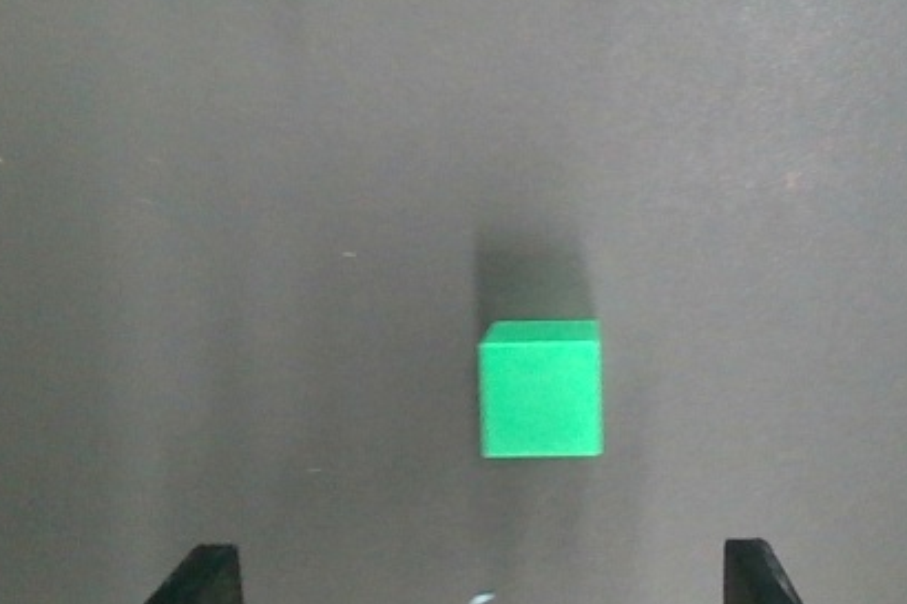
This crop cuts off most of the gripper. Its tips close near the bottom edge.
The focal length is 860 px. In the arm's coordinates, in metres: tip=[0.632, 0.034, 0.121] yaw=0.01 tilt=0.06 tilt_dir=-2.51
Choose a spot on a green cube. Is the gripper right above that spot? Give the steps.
Green cube: pixel (540, 366)
Spot straight below the gripper: (519, 450)
Gap right in the image ≈ 0.007 m
Gap up in the image ≈ 0.025 m
Image right, in the arm's axes = (cos(yaw), sin(yaw)) = (cos(0.01), sin(0.01)) = (1.000, 0.010)
Image up, in the arm's axes = (-sin(yaw), cos(yaw)) = (-0.010, 1.000)
Move = gap right × image right + gap up × image up = 0.007 × (1.000, 0.010) + 0.025 × (-0.010, 1.000) = (0.007, 0.025) m
Goal = tip + move = (0.632, 0.034) + (0.007, 0.025) = (0.639, 0.059) m
Distance to move = √(0.007² + 0.025²) = 0.026 m
Lined up (within 0.02 m)? 0.026 ≥ 0.02, so no
